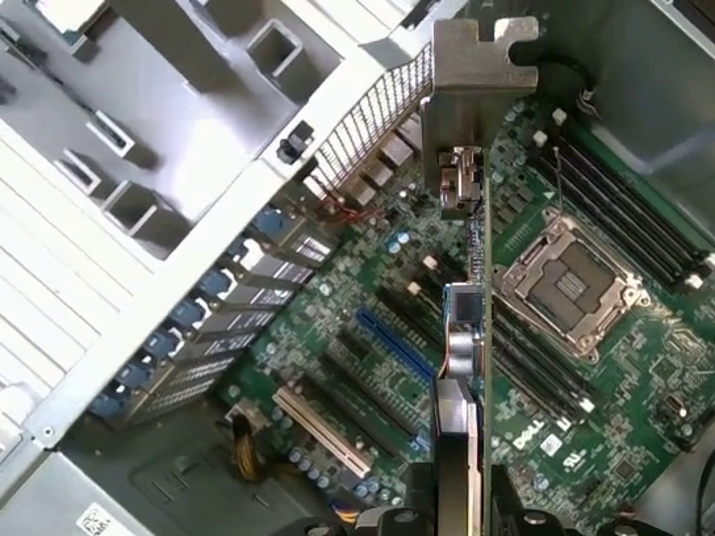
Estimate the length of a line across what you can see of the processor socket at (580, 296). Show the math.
True span ~ 8.3 cm
Endpoints: (527, 248), (613, 326)
Span in pixels = sqrt((613 - 527)**2 + (326 - 248)**2) = 116 px
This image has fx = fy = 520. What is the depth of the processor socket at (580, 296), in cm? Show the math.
Distance from the camera = focal length * true span / span in pixels = 520 * 8.3 / 116 = 37.2 cm
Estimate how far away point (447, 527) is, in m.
0.14
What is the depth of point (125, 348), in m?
0.23
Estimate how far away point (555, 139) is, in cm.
36.7
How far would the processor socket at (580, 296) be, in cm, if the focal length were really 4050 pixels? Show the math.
Distance from the camera = focal length * true span / span in pixels = 4050 * 8.3 / 116 = 289.8 cm
